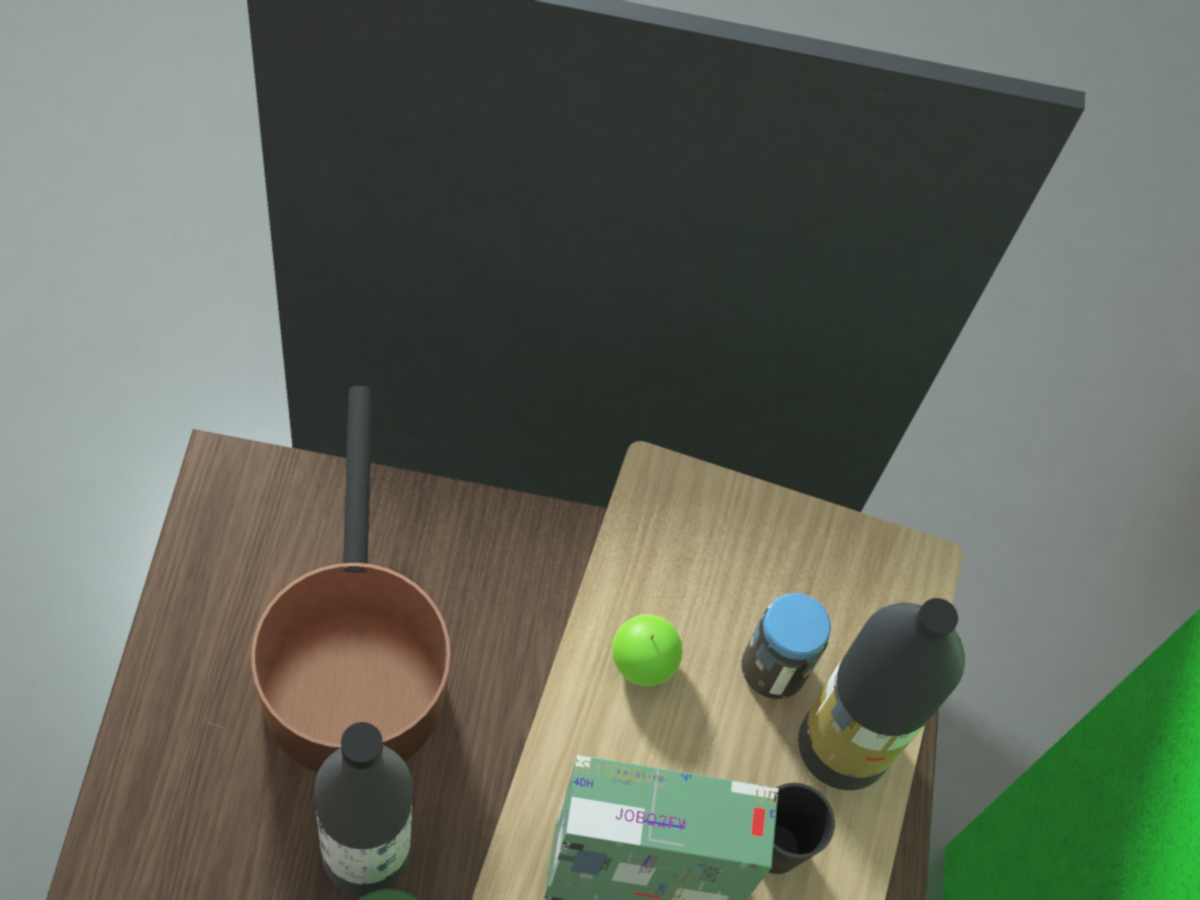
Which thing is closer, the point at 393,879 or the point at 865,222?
the point at 393,879

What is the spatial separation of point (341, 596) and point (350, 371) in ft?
2.13

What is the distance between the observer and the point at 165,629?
1585 mm

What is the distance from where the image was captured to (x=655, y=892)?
4.717ft

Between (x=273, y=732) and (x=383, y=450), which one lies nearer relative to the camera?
(x=273, y=732)

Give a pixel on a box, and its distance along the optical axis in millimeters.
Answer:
(659, 835), 1331 millimeters

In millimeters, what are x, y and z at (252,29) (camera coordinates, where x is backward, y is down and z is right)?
(-1645, -399, -330)

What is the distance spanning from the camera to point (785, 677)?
1560 mm

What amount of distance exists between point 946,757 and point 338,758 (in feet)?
4.68

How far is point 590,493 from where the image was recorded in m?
2.37

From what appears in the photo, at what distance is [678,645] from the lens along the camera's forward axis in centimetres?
157.7

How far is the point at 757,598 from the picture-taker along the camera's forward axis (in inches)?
65.43

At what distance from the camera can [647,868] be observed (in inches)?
54.23

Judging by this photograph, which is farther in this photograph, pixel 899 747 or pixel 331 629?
pixel 331 629

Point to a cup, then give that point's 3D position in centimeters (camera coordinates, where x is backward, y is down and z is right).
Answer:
[800,826], at (-153.4, 33.3, 17.8)

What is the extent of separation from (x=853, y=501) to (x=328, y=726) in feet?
3.08

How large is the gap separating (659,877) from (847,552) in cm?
43.3

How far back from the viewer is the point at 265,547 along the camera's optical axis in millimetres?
1633

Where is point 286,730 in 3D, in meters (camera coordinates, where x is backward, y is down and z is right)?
(-1.466, 0.237, -0.265)
